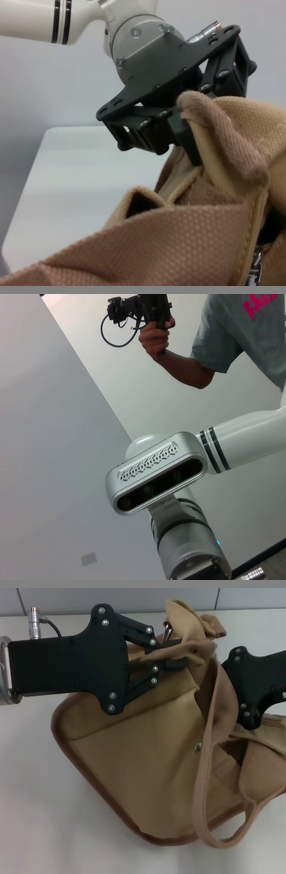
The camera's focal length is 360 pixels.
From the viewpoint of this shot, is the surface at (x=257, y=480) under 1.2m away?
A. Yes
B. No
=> B
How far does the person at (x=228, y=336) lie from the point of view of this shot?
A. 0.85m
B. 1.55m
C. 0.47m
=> A
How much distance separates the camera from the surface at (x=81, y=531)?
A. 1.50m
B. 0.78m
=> B
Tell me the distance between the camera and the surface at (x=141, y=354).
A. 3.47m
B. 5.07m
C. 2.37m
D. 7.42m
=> C
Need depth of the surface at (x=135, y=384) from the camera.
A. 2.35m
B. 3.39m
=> A
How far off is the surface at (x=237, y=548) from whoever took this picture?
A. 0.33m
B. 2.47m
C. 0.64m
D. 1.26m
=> B
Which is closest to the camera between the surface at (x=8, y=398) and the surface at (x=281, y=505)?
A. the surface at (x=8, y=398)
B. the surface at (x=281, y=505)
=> A
